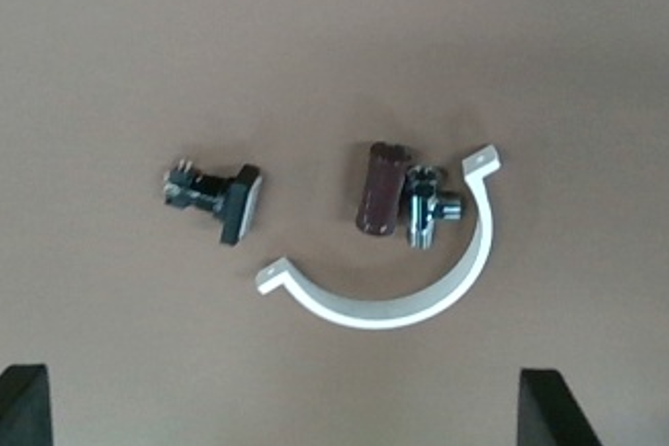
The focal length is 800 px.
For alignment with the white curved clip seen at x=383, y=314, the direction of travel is right.
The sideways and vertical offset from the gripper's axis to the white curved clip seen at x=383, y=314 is 0.05 m right and 0.13 m down.
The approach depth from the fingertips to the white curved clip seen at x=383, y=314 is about 0.43 m.
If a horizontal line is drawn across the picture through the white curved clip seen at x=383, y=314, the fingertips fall below it.
